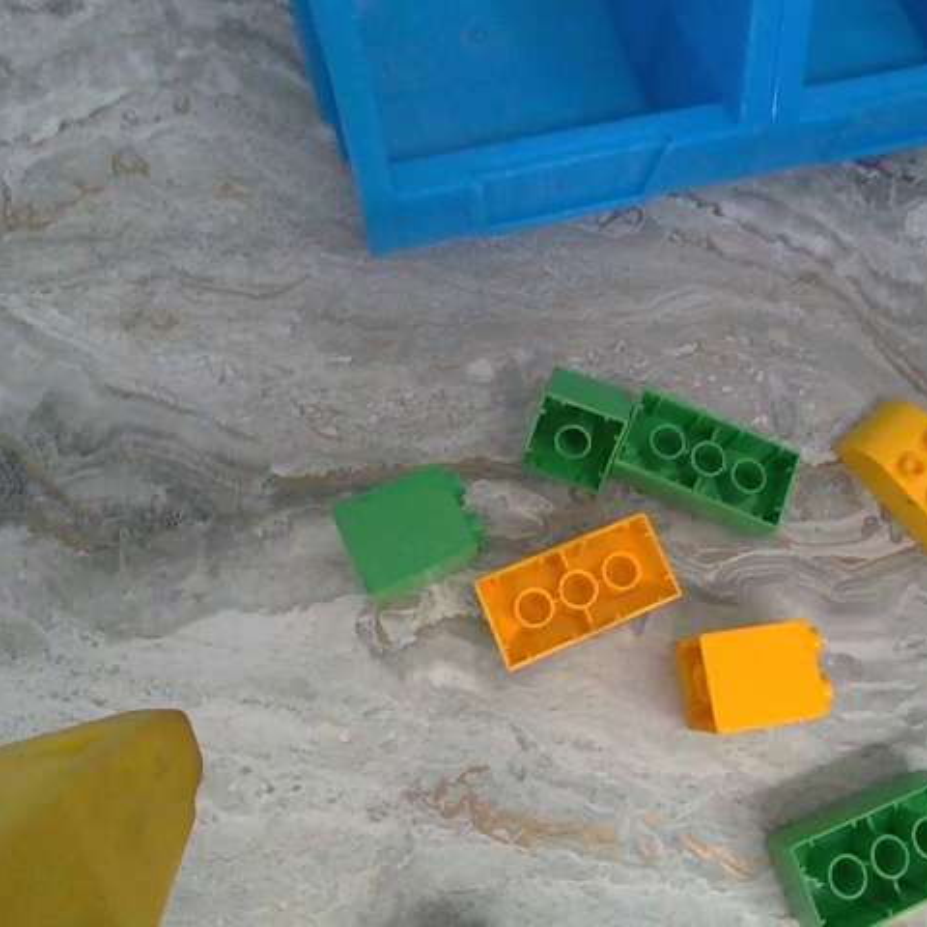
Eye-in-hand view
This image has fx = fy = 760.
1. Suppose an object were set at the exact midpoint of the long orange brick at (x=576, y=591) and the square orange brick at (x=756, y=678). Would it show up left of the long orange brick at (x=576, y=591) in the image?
No.
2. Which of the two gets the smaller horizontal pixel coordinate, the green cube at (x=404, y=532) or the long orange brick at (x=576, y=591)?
The green cube.
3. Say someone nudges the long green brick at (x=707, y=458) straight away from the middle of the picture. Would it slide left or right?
Right.
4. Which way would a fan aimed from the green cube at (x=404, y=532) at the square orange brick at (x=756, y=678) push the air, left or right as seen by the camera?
Right.
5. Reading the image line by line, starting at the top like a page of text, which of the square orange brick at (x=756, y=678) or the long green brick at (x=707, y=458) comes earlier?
The long green brick.
